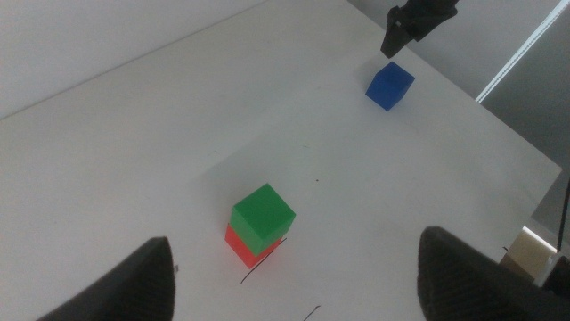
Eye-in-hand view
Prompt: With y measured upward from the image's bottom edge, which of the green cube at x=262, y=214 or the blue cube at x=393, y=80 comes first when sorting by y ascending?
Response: the green cube

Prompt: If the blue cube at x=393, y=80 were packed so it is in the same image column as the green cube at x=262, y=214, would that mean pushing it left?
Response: yes

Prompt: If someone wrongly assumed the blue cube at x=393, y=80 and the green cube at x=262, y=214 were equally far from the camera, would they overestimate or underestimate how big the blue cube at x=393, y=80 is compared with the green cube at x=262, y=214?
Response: underestimate

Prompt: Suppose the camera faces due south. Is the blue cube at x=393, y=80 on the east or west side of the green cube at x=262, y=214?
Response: west

